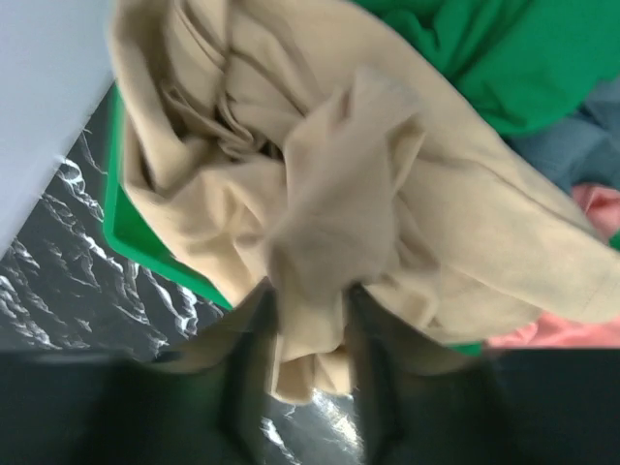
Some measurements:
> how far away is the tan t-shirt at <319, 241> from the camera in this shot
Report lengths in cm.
Approx. 13.5 cm
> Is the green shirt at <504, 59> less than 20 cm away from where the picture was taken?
Yes
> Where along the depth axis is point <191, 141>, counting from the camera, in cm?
Approx. 16.5 cm
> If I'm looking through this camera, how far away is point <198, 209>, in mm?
Approx. 163 mm
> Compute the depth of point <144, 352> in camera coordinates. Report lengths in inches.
Approx. 16.0 in
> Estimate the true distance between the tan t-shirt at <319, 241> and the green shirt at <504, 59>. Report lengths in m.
Approx. 0.112 m
